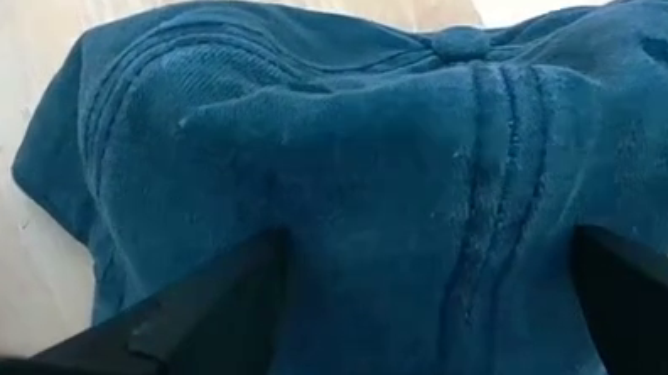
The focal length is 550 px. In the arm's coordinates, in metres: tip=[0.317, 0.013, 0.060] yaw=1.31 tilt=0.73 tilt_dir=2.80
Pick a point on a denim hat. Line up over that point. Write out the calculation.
Denim hat: at (429, 149)
Spot straight below the gripper: (426, 247)
Gap right in the picture ~ -0.002 m
Gap up in the picture ~ 0.013 m
Picture right, in the arm's axes = (cos(yaw), sin(yaw)) = (cos(1.31), sin(1.31)) = (0.258, 0.966)
Picture up, in the arm's axes = (-sin(yaw), cos(yaw)) = (-0.966, 0.258)
Move = gap right * picture right + gap up * picture up = -0.002 * (0.258, 0.966) + 0.013 * (-0.966, 0.258) = (-0.013, 0.001) m
Target = tip + move = (0.317, 0.013) + (-0.013, 0.001) = (0.304, 0.014) m
Distance to move = sqrt((-0.013)**2 + 0.001**2) = 0.013 m
Lined up before the move (within 0.02 m)? 0.013 < 0.02, so yes
